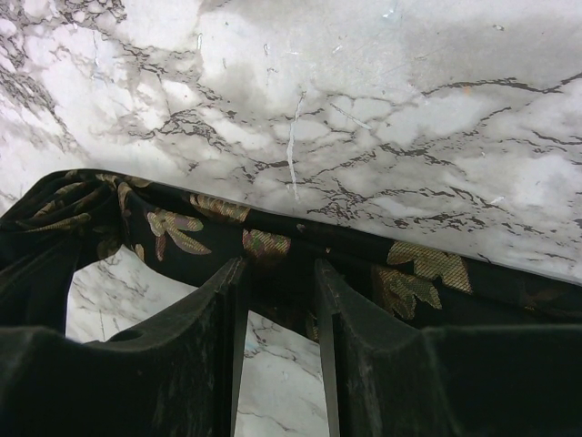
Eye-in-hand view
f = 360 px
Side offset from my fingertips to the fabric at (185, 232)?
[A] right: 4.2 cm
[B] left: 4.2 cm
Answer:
B
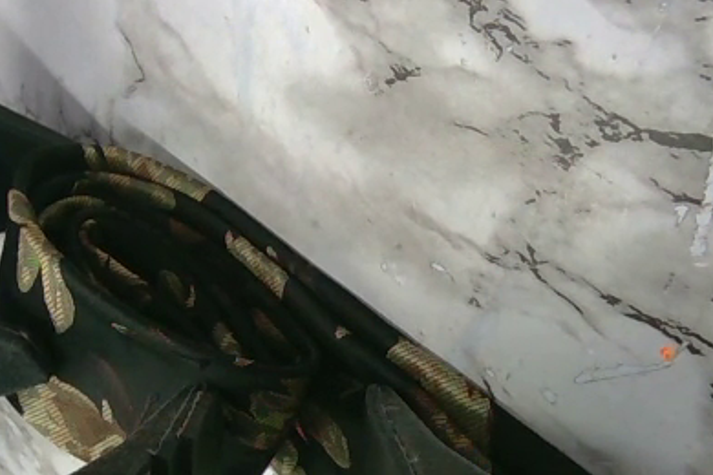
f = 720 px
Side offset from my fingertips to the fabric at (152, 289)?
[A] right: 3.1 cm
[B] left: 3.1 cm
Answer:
B
